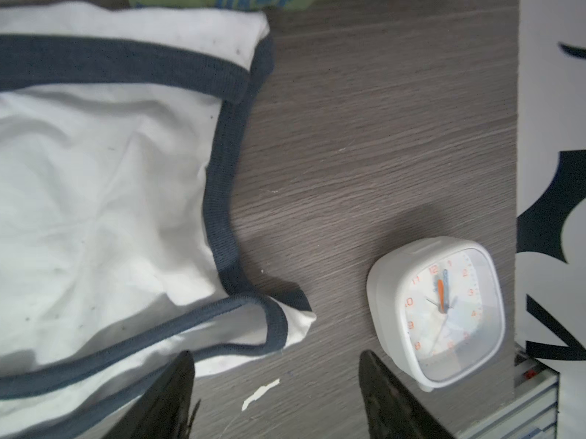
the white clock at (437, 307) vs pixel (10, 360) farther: white clock at (437, 307)
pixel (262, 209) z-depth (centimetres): 16.7
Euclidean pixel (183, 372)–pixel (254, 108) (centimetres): 13.7
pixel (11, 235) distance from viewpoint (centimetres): 12.2
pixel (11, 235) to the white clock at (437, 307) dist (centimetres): 26.6
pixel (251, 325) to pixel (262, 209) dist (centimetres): 7.8
